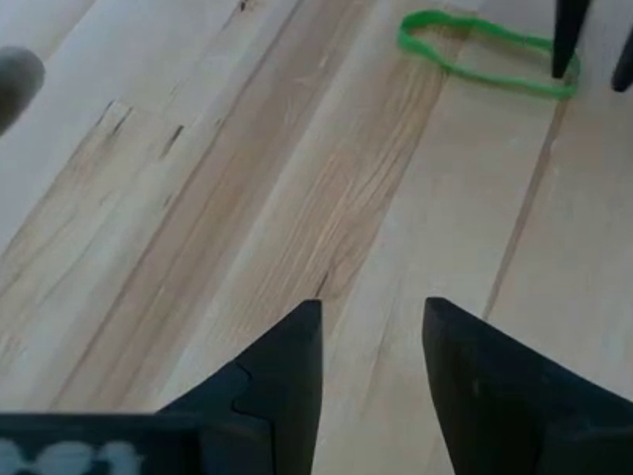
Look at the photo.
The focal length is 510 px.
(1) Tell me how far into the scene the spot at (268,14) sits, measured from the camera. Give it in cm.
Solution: Around 22.9 centimetres.
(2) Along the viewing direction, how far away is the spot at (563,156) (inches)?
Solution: 7.2 inches or so.
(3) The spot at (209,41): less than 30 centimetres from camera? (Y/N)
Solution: Y
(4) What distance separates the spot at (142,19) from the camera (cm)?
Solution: It's about 23.8 centimetres away.
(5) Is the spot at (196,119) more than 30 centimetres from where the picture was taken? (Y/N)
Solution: N
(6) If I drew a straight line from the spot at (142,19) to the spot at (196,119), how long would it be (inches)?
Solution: Roughly 2.7 inches.
